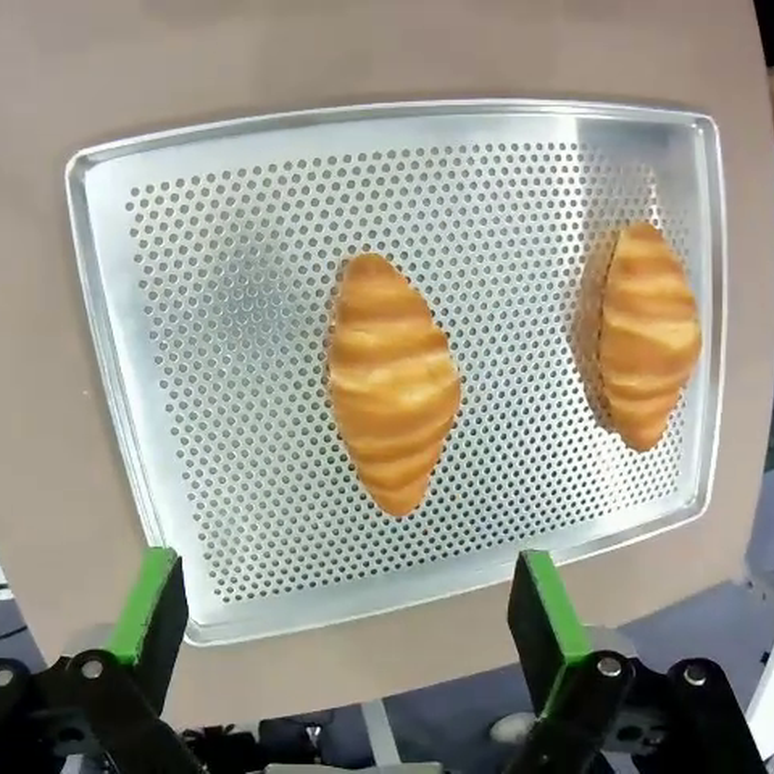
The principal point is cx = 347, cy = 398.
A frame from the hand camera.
Q1. position of the bread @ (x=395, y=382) wrt camera, x right, y up, z backward, units centimetres?
A1. 2.3, 0.8, -28.5

